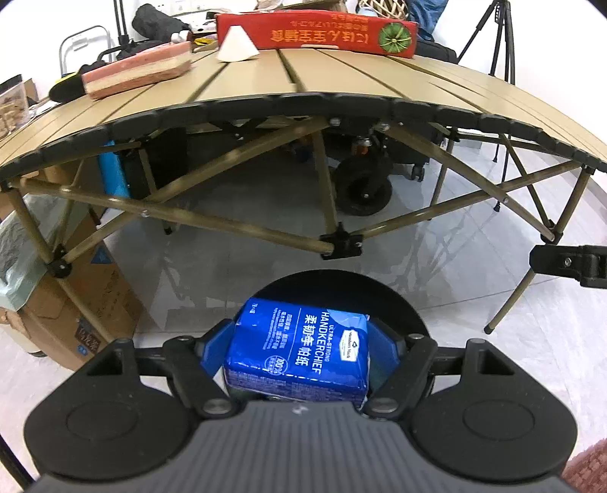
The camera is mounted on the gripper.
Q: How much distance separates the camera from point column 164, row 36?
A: 68.1 centimeters
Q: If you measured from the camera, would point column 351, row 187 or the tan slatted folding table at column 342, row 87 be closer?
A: The tan slatted folding table at column 342, row 87
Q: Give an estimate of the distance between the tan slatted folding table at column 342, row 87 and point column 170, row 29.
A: 100.8 centimeters
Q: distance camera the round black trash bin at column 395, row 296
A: 30.3 centimeters
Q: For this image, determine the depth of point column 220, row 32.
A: 32.2 centimeters
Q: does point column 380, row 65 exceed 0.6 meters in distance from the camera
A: No
